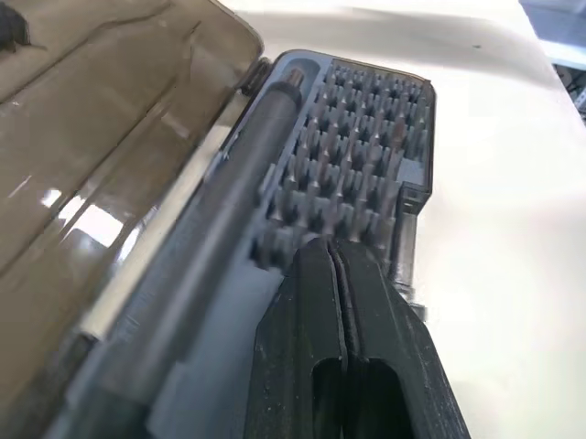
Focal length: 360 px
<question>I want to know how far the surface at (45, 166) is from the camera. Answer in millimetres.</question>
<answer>roughly 109 millimetres</answer>
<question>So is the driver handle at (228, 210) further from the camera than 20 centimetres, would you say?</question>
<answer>no</answer>
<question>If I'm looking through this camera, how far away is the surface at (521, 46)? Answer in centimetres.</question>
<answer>roughly 24.8 centimetres</answer>
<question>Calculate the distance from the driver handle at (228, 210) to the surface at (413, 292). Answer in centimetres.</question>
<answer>roughly 6.3 centimetres</answer>
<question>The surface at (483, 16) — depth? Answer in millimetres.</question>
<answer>roughly 271 millimetres</answer>
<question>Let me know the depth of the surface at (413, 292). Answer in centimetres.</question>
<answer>roughly 11.2 centimetres</answer>
